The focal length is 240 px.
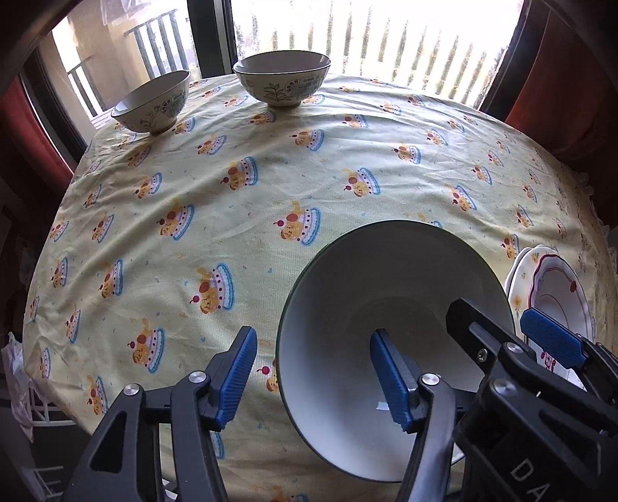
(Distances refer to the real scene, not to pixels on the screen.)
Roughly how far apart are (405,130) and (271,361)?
0.30 meters

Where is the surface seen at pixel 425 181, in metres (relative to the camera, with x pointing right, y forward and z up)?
(0.119, 0.217, 0.093)

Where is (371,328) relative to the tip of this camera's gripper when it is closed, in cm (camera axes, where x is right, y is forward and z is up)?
(3.4, -0.5, 0.2)

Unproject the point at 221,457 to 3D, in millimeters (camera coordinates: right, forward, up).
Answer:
(-63, 119, -131)

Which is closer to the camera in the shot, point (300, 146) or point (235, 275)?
point (235, 275)

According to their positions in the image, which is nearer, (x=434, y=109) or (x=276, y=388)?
(x=276, y=388)

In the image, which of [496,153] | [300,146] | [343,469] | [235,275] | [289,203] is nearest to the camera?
[343,469]

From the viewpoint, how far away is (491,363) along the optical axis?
0.07m

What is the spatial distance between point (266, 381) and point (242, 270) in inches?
3.24

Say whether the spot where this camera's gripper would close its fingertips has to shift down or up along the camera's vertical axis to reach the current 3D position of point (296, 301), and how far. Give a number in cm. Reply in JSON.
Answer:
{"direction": "up", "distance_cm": 2.2}

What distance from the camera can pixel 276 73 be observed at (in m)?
0.18

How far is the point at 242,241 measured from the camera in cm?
18.1

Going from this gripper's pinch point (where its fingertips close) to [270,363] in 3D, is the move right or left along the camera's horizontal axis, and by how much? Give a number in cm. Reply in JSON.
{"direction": "left", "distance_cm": 2.7}

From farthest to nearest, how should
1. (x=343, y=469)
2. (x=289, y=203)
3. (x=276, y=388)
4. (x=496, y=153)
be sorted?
(x=496, y=153)
(x=289, y=203)
(x=276, y=388)
(x=343, y=469)

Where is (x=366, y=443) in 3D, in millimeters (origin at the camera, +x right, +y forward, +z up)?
(24, 83, -77)

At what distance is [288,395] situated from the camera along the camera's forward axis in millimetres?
80

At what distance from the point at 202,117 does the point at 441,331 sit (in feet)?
1.19

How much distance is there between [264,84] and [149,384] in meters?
0.31

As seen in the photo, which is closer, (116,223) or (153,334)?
(153,334)

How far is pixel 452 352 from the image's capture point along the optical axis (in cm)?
11.4

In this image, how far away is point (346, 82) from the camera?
0.30m

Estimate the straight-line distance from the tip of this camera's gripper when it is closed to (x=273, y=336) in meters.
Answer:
0.04

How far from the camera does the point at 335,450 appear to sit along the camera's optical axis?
7.5 cm

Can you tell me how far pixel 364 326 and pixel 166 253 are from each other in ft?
0.55

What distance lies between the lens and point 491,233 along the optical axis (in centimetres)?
19.7

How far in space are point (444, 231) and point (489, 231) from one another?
150 mm

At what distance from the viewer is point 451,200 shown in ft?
0.68
